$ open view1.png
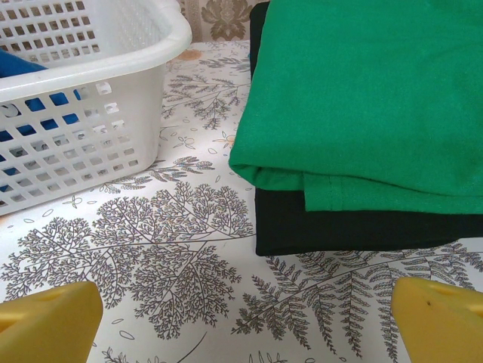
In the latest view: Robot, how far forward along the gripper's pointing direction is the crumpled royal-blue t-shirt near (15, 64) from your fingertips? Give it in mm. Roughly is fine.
The crumpled royal-blue t-shirt near (15, 64): 178 mm.
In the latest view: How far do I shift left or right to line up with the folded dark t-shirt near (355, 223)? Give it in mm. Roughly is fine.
Close to 67 mm right.
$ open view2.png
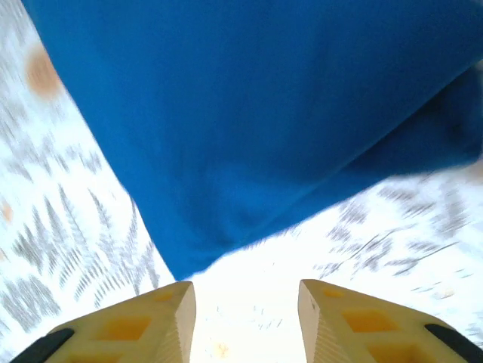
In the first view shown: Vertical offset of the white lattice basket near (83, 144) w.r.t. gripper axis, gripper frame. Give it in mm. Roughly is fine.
A correction of 16 mm up.
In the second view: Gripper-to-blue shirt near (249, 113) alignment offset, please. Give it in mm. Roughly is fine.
The offset is 3 mm right and 34 mm up.
